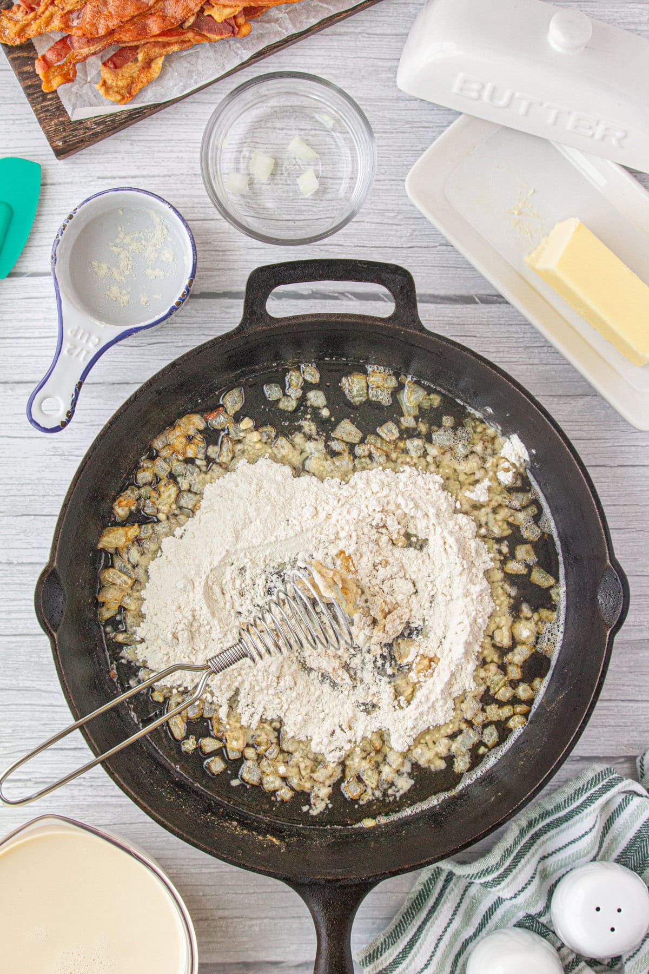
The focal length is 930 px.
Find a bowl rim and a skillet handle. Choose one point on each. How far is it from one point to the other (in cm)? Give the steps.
Bowl rim: at (232, 100), depth ~ 53.0 cm
Skillet handle: at (330, 272), depth ~ 48.5 cm
Gap across the image ~ 12.2 cm
Depth gap = 53.0 - 48.5 = 4.5 cm
Total distance = sqrt(gap across the image**2 + depth gap**2) = sqrt(12.2**2 + 4.5**2) = 13.0 cm
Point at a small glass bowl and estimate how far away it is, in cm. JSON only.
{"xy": [272, 136], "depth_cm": 54.8}
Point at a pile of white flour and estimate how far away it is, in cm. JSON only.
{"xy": [385, 576], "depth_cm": 51.0}
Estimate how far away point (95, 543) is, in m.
0.527
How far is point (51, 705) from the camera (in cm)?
53.4
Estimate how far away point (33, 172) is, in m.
0.527
